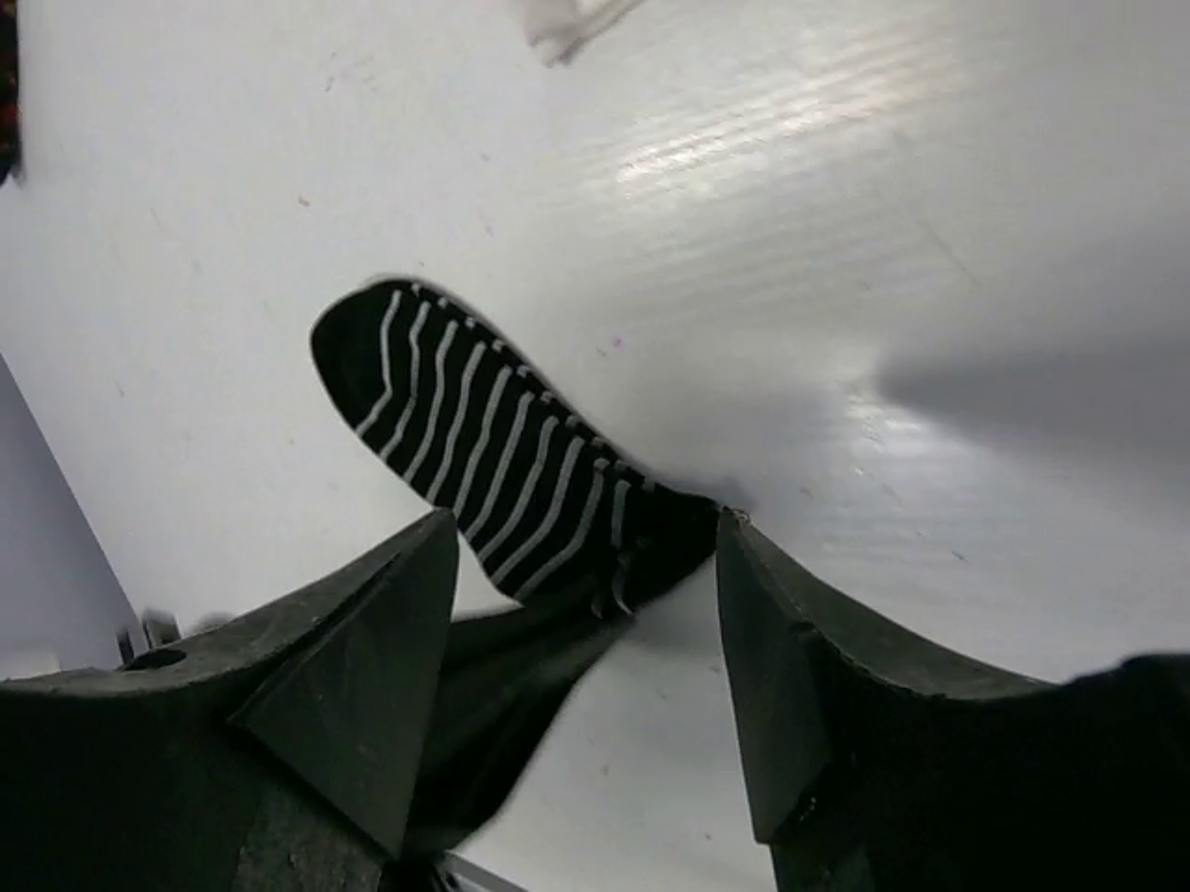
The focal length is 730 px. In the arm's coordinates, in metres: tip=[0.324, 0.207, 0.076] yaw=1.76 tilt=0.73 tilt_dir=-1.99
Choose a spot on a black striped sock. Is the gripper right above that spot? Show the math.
Black striped sock: at (439, 398)
Where the gripper would land: (737, 420)
Gap right in the image ≈ -0.108 m
Gap up in the image ≈ -0.019 m (as if seen from straight overhead; perspective puts the point's pixel above the landing spot)
Image right, in the arm's axes = (cos(yaw), sin(yaw)) = (cos(1.76), sin(1.76)) = (-0.188, 0.982)
Image up, in the arm's axes = (-sin(yaw), cos(yaw)) = (-0.982, -0.188)
Move = gap right × image right + gap up × image up = -0.108 × (-0.188, 0.982) + (-0.019) × (-0.982, -0.188) = (0.039, -0.102) m
Target = tip + move = (0.324, 0.207) + (0.039, -0.102) = (0.363, 0.105) m
Length of the move = √(0.039² + (-0.102)²) = 0.109 m
Lined up (within 0.02 m)? 0.109 ≥ 0.02, so no
